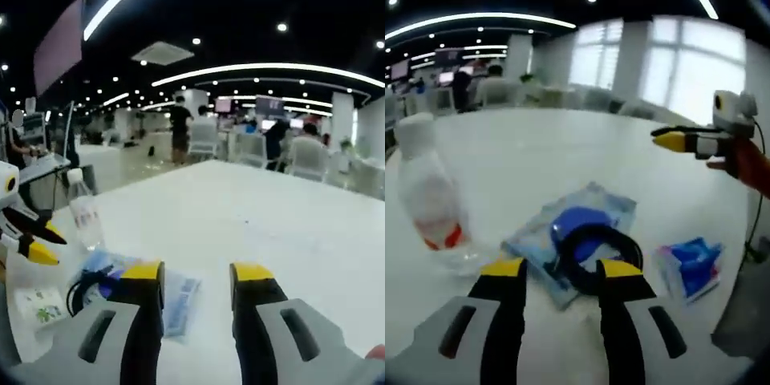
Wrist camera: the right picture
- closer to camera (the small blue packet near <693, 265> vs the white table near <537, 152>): the small blue packet
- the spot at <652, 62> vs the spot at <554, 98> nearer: the spot at <652, 62>
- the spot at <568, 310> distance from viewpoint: 15.3 cm
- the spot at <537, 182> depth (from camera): 33.0 cm
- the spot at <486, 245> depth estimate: 19.4 cm
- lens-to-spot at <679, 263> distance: 18.2 cm
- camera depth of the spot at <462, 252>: 17.4 cm
